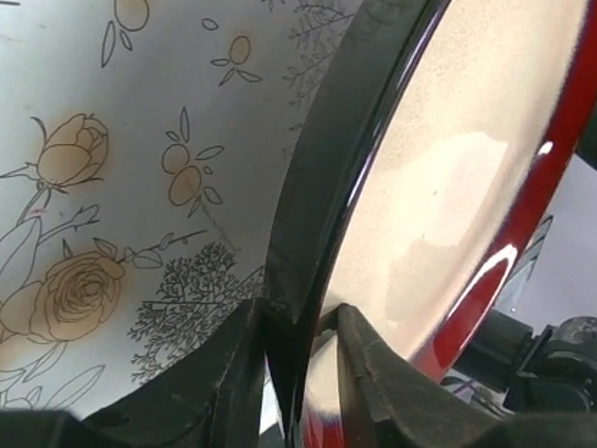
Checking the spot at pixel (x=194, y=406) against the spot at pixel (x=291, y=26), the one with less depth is the spot at pixel (x=194, y=406).
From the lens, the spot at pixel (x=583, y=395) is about 392 millimeters away.
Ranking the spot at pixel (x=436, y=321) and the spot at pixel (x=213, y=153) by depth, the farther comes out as the spot at pixel (x=436, y=321).
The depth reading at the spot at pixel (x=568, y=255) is 694 millimeters.
